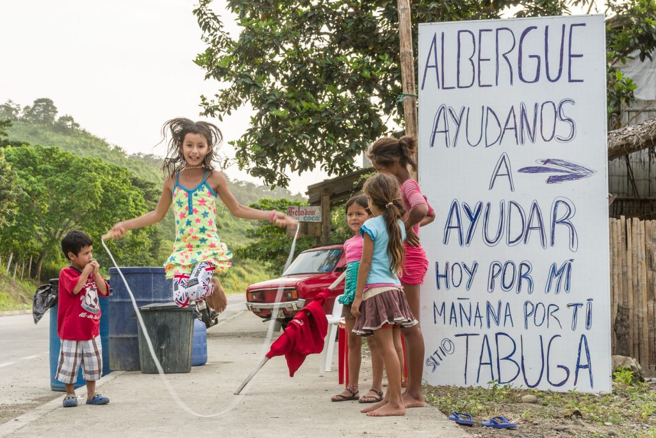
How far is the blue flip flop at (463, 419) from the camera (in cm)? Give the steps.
Edges: (448, 416), (475, 421)
Actual size ≈ 19.2 cm
Size in the image = √((475 - 448)² + (421 - 416)²) = 27 px
Focal length ≈ 730 px
Depth = focal length × actual size / size in the image = 730 × 19.2 / 27 = 519.1 cm
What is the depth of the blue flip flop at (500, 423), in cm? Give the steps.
Edges: (480, 423), (516, 424)
Actual size ≈ 24.8 cm
Size in the image = √((516 - 480)² + (424 - 423)²) = 36 px
Depth = focal length × actual size / size in the image = 730 × 24.8 / 36 = 502.9 cm
